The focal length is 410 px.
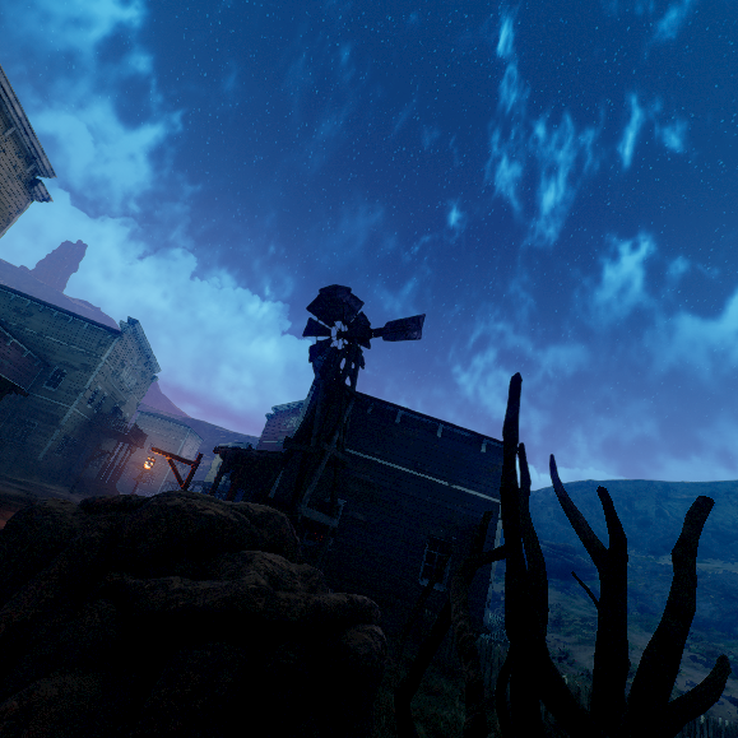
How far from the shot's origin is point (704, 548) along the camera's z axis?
52.3 m

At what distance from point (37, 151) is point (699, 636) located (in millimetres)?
53090

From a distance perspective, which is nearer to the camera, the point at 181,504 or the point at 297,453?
the point at 181,504

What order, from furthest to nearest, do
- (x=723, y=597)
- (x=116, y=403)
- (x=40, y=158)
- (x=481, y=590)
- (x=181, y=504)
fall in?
(x=723, y=597), (x=116, y=403), (x=40, y=158), (x=481, y=590), (x=181, y=504)

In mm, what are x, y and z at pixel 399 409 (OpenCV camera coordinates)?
(1168, 1538, 15511)

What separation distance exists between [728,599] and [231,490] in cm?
4724

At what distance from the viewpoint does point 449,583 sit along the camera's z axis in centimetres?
1373

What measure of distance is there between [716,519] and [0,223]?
259ft

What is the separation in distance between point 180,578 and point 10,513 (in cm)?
1290

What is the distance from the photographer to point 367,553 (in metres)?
13.7

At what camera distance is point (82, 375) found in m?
29.4

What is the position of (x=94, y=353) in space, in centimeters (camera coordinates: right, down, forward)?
(-2029, -114, 3011)

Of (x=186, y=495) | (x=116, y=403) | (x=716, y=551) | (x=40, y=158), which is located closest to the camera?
(x=186, y=495)

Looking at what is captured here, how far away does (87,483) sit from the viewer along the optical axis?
102 feet

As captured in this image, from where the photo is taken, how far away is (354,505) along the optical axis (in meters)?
14.2

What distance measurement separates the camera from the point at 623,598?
1.40 m

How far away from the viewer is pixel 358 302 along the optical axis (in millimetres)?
11938

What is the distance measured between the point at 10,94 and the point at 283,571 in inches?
800

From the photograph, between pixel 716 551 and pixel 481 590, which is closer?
pixel 481 590

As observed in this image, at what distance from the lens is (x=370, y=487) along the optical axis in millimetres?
14484

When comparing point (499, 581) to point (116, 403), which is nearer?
point (116, 403)

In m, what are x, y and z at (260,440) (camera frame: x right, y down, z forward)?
(-11.21, 7.38, 42.48)

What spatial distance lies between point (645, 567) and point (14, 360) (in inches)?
2479
